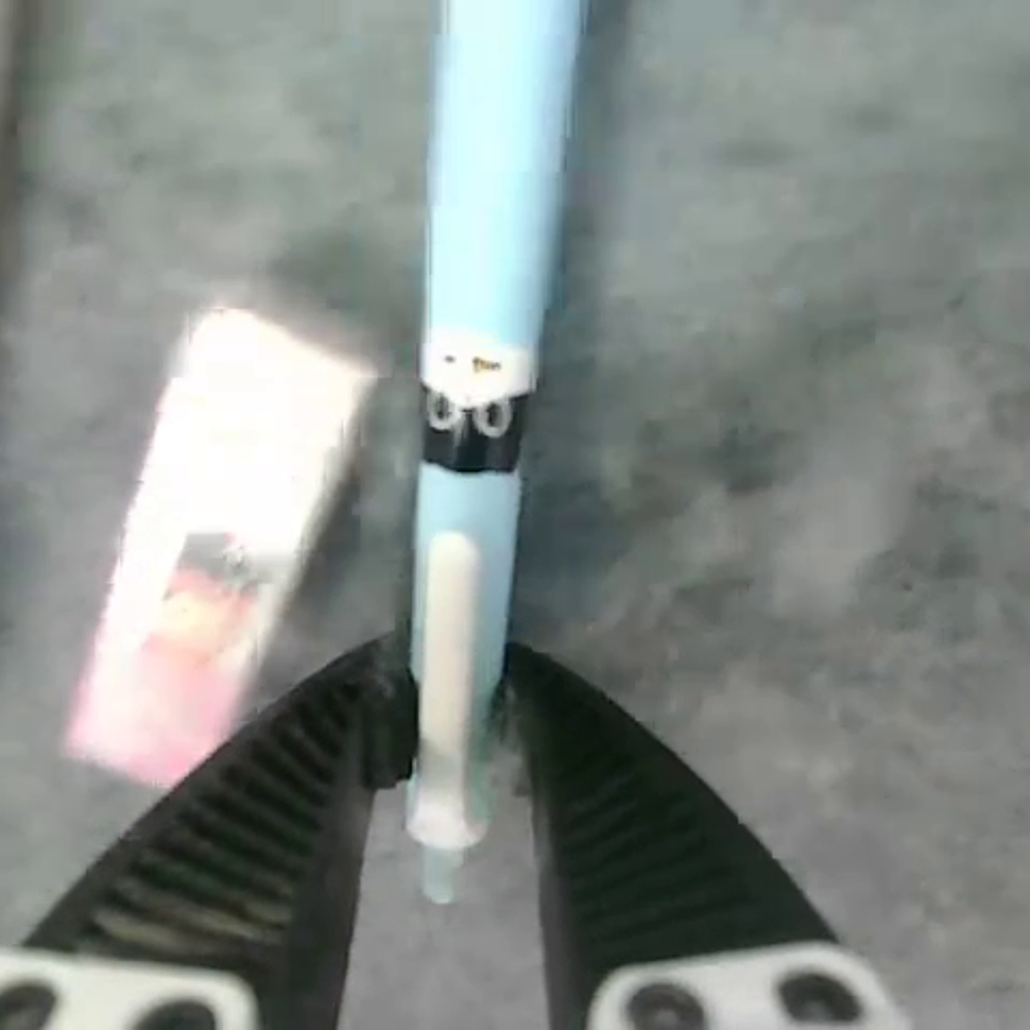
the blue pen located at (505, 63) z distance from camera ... 8cm.
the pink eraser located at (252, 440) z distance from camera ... 10cm.
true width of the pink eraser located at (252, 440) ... 2cm.
